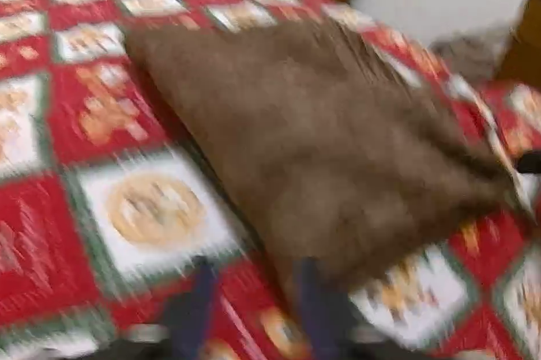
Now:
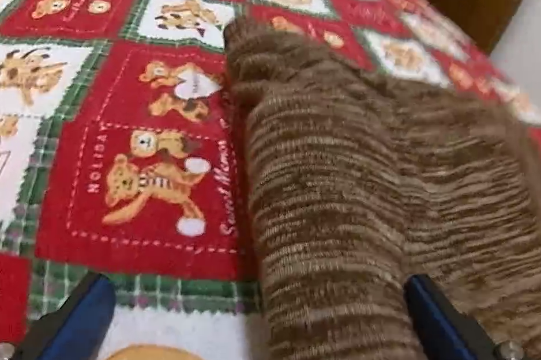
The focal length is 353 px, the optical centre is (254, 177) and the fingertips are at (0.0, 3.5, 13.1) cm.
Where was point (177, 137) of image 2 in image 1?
[111, 97]
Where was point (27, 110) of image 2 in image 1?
[17, 114]
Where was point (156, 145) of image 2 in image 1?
[101, 104]
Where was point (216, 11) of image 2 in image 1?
[105, 30]
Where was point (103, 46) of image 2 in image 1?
[44, 71]
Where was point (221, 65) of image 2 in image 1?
[122, 58]
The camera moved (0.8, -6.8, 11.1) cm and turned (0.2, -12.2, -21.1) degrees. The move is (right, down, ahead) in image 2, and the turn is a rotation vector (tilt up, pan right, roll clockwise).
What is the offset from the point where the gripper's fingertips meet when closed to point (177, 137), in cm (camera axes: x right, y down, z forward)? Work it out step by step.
In image 1: (111, 97)
Lens distortion: too large to triangulate
Depth ≈ 15.6 cm
Right of the camera = (x − centre x) × depth ÷ focal length = (177 − 254) × 15.6 ÷ 353 = -3.4 cm
Down from the camera = (y − centre y) × depth ÷ focal length = (137 − 177) × 15.6 ÷ 353 = -1.8 cm
Offset = (right, down, depth) − fingertips = (-3.4, -1.8, 15.6) − (0.0, 3.5, 13.1) = (-3.4, -5.3, 2.5) cm
Between the fingers? no
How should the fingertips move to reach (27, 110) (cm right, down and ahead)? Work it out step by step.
In image 1: (17, 114)
Lens distortion: too large to triangulate
Depth ≈ 14.5 cm
Right of the camera ≈ -11.1 cm
Down from the camera ≈ -3.3 cm
Offset = (right, down, depth) − fingertips = (-11.1, -3.3, 14.5) − (0.0, 3.5, 13.1) = (-11.1, -6.8, 1.4) cm
Between the fingers? no
